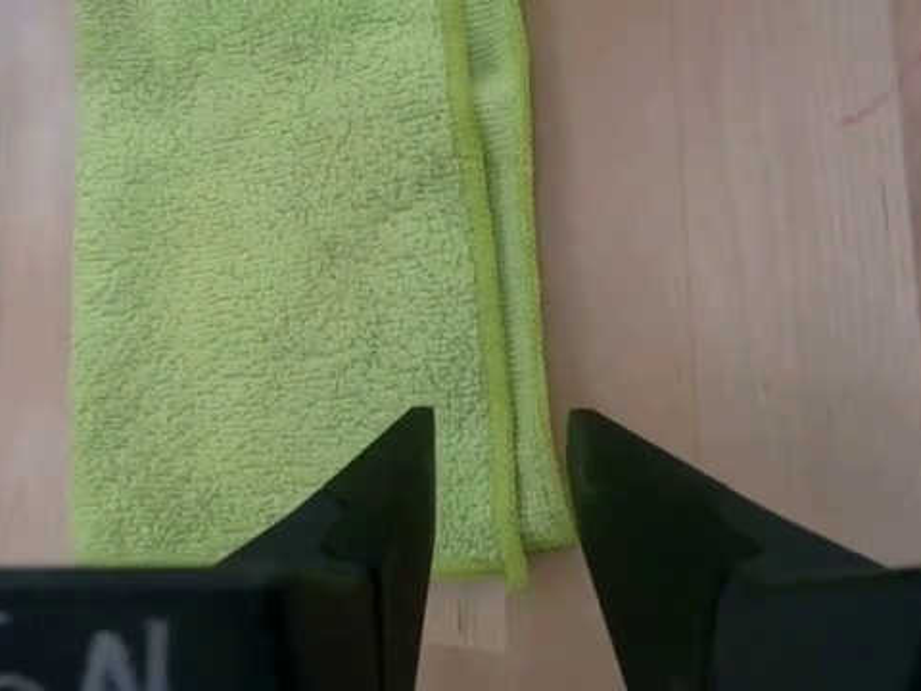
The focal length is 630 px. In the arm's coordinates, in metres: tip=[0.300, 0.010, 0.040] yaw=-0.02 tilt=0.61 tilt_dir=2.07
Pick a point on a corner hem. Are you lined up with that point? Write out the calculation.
Corner hem: at (511, 548)
Spot straight below the gripper: (550, 452)
Offset right in the image ≈ -0.011 m
Offset up in the image ≈ -0.023 m
Image right, in the arm's axes = (cos(yaw), sin(yaw)) = (cos(-0.02), sin(-0.02)) = (1.000, -0.020)
Image up, in the arm's axes = (-sin(yaw), cos(yaw)) = (0.020, 1.000)
Move = offset right · image right + offset up · image up = -0.011 · (1.000, -0.020) + (-0.023) · (0.020, 1.000) = (-0.011, -0.023) m
Goal = tip + move = (0.300, 0.010) + (-0.011, -0.023) = (0.289, -0.013) m
Length of the move = √((-0.011)² + (-0.023)²) = 0.025 m
Lined up (within 0.02 m)? 0.025 ≥ 0.02, so no
